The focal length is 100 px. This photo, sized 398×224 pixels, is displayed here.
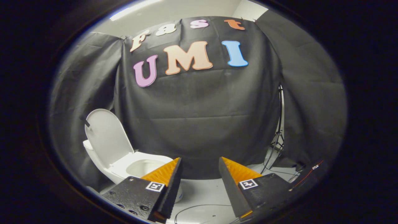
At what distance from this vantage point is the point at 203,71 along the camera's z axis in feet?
2.193

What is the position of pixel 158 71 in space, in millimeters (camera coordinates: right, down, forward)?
(-357, -403, 689)

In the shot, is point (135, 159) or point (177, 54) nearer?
point (135, 159)

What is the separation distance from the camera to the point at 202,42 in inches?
25.08

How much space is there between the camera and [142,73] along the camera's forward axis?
70.5 centimetres

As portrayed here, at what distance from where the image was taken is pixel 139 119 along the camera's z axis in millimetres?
756

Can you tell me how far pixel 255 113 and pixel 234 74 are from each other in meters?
0.362

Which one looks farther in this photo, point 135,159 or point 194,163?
point 194,163

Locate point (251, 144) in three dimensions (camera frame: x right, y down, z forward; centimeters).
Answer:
(42.3, 29.3, 74.5)

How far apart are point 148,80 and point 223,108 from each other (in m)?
0.656

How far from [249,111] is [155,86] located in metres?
0.752

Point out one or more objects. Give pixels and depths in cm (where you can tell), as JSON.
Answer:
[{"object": "open bowl", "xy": [144, 166], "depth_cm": 57.9}, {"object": "pale white floor", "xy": [205, 189]}, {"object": "small square black-and-white marker", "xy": [155, 186]}, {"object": "thin black tripod stand", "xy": [278, 132], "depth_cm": 75.7}, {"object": "white ceramic toilet", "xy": [124, 168]}, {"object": "black cloth wall", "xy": [199, 124], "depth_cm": 70.7}]

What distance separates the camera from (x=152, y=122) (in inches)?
29.16

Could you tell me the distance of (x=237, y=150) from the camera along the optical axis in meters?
0.743

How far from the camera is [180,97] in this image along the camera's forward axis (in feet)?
2.295

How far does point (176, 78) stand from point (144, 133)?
23.87 inches

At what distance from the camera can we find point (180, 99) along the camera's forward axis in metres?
0.700
